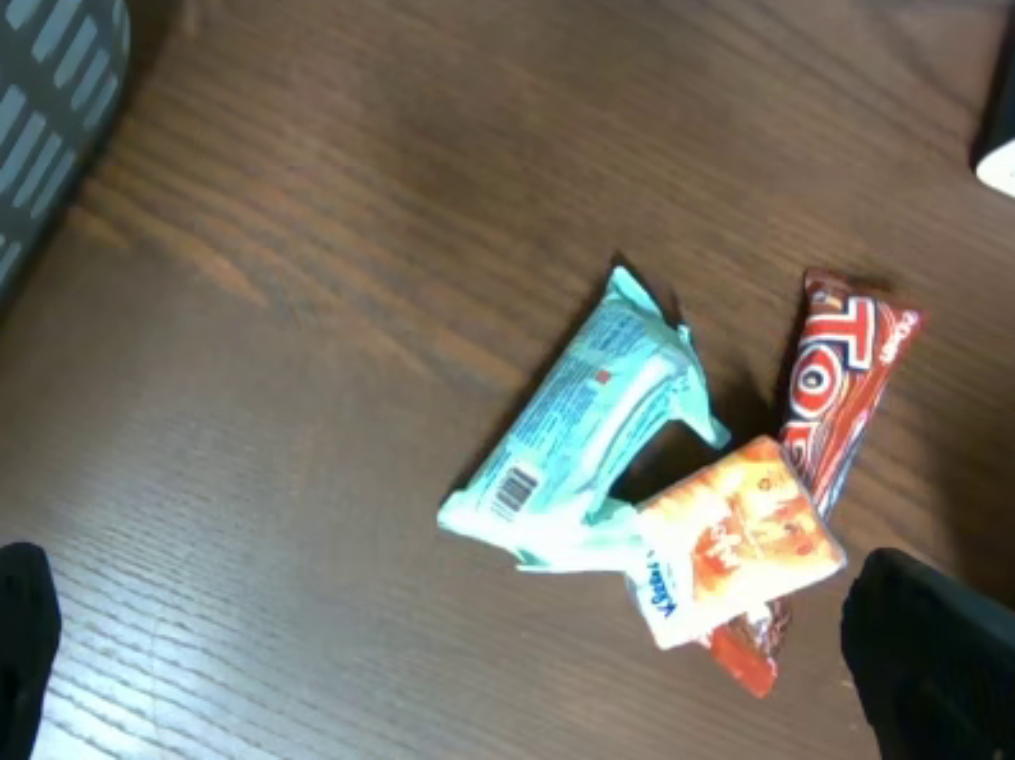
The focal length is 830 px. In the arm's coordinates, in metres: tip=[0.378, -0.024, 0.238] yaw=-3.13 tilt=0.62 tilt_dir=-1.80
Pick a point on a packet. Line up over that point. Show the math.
Packet: pixel (625, 385)
Going straight down, the gripper lands at: (340, 469)
Offset right in the image: about 0.104 m
Offset up in the image: about 0.034 m
Image right, in the arm's axes = (cos(yaw), sin(yaw)) = (cos(-3.13), sin(-3.13)) = (-1.000, -0.012)
Image up, in the arm's axes = (-sin(yaw), cos(yaw)) = (0.012, -1.000)
Move = offset right * image right + offset up * image up = 0.104 * (-1.000, -0.012) + 0.034 * (0.012, -1.000) = (-0.104, -0.035) m
Goal = tip + move = (0.378, -0.024) + (-0.104, -0.035) = (0.274, -0.059) m
Length of the move = sqrt((-0.104)^2 + (-0.035)^2) = 0.110 m
Lined up before the move (within 0.02 m)? 0.110 >= 0.02, so no
